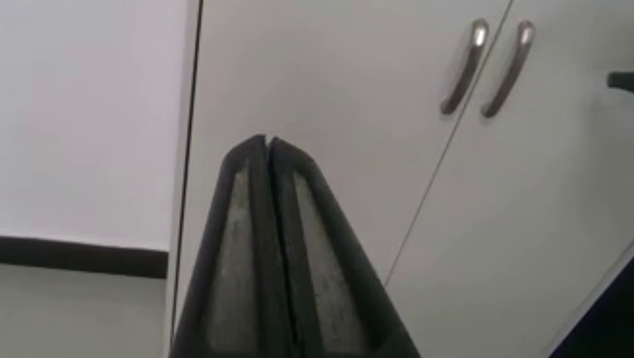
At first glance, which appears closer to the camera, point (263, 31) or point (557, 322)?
point (263, 31)

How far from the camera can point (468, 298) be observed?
0.91 m

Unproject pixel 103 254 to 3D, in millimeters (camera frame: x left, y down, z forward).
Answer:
(431, 152, 1220)

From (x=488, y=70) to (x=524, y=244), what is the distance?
11.02 inches

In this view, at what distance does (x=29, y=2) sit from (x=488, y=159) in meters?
0.66

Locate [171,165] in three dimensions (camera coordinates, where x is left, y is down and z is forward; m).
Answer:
(0.257, -0.024, 1.078)

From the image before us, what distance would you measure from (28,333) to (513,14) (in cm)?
99.0

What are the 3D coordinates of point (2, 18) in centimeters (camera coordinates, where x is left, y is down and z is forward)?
(46.6, -24.0, 87.6)

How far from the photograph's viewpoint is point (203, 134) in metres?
0.65

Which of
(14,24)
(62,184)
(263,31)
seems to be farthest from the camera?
(62,184)

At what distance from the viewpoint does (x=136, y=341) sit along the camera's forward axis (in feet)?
3.83

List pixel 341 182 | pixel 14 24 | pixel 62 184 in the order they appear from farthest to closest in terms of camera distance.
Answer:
pixel 62 184, pixel 14 24, pixel 341 182

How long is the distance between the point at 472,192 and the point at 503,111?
116mm

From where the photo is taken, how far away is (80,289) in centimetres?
121.2

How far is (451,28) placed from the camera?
0.61 metres

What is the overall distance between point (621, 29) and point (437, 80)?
0.561 ft

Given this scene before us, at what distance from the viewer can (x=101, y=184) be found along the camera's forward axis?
111.1 centimetres

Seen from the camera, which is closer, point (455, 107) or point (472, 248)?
point (455, 107)

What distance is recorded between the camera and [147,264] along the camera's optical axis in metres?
1.26

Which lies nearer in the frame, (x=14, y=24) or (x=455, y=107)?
(x=455, y=107)

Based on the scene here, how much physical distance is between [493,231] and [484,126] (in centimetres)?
17.0

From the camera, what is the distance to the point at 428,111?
2.225 feet

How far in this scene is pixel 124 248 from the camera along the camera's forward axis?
4.007 ft
